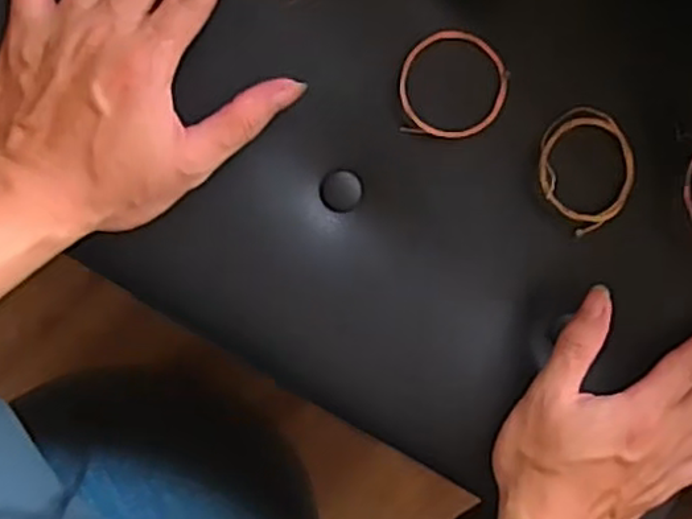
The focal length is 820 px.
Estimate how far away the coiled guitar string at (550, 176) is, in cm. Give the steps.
Opposite edges: (584, 107), (584, 235)
True size ≈ 6.5 cm
Size in pixels = 235 - 107 = 128 px
Depth = focal length × true size / size in pixels = 820 × 6.5 / 128 = 41.6 cm
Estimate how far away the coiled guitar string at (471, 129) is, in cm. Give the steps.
Opposite edges: (397, 85), (508, 85)
True size ≈ 5.6 cm
Size in pixels = 508 - 397 = 111 px
Depth = focal length × true size / size in pixels = 820 × 5.6 / 111 = 41.4 cm
